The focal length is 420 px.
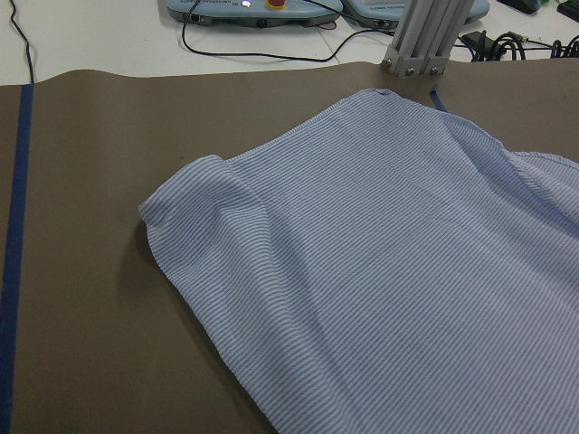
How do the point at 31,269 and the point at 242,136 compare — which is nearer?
the point at 31,269

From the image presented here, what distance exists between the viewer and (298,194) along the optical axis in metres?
0.342

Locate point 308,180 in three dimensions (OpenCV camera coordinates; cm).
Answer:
(1.5, -3.3, 35.5)

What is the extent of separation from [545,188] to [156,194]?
1.106 ft

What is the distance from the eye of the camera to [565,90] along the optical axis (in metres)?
0.515

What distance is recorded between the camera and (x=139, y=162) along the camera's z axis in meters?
0.340

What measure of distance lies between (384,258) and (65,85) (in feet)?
1.048

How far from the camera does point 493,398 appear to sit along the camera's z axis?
0.259m

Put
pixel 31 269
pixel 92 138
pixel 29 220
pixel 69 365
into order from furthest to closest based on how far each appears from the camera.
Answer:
pixel 92 138, pixel 29 220, pixel 31 269, pixel 69 365

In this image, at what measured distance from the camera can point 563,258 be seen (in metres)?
0.339

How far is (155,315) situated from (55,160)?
160 mm

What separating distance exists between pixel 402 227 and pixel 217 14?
19.99 inches

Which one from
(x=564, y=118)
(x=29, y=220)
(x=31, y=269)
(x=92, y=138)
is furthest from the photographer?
(x=564, y=118)

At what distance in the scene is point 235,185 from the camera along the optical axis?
0.985ft

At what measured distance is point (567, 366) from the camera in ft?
0.911

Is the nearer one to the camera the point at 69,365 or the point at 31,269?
the point at 69,365

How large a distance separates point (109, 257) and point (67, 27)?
1.675 ft

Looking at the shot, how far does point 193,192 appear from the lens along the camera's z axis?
0.284m

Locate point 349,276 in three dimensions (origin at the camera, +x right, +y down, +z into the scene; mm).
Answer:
(43, 40, 300)

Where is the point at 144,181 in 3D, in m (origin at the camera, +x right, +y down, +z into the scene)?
(-0.114, -0.030, 0.329)

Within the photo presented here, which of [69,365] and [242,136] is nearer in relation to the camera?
[69,365]

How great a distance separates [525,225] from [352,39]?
0.497m

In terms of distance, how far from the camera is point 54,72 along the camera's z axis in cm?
56.0
